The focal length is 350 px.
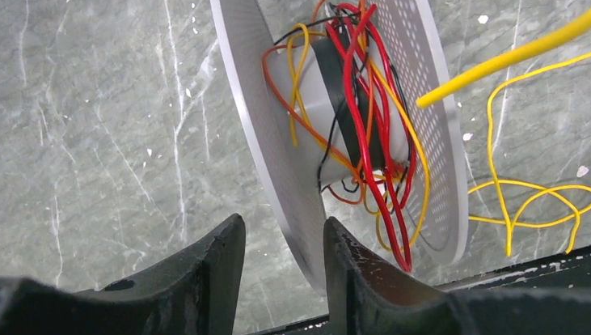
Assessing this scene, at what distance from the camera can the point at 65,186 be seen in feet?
1.12

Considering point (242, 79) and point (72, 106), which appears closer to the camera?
point (242, 79)

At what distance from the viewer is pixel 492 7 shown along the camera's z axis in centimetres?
28.1

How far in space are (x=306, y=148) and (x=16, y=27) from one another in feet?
1.01

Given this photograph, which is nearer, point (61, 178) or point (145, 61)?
point (145, 61)

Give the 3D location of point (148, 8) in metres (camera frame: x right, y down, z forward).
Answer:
(-0.125, -0.135, 0.300)

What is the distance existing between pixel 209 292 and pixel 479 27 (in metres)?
0.30

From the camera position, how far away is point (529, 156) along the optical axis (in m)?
0.30

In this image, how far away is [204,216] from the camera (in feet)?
1.10

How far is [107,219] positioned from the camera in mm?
345

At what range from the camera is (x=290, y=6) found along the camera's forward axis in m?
0.29

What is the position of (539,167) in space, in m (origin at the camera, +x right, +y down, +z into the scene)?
(0.216, 0.000, 0.304)

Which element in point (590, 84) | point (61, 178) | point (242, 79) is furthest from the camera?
point (61, 178)

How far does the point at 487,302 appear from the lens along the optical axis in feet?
0.11

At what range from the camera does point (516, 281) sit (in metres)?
0.33

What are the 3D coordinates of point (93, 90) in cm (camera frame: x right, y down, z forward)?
(-18.3, -7.0, 31.8)

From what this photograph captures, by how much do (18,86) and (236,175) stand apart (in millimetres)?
217

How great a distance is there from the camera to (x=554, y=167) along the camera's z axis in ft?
0.99

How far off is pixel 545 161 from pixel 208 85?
304mm

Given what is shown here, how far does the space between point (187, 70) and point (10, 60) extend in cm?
16.3

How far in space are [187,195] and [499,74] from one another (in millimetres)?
295

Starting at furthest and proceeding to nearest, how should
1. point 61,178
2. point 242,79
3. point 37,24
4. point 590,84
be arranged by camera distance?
point 61,178, point 37,24, point 590,84, point 242,79

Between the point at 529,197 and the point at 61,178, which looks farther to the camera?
the point at 61,178
